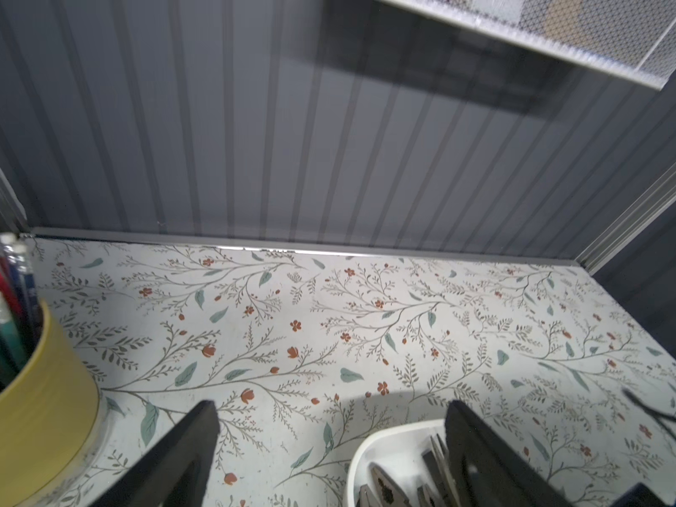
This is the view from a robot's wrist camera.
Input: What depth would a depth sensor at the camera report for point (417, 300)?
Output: Around 50.4 cm.
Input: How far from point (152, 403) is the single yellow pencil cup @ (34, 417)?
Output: That's roughly 13.8 cm.
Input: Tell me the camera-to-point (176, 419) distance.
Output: 29.8 cm, roughly.
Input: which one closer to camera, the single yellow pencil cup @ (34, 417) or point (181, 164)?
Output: The nearer one is the single yellow pencil cup @ (34, 417).
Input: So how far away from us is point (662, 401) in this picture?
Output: It's roughly 47.5 cm from the lens.
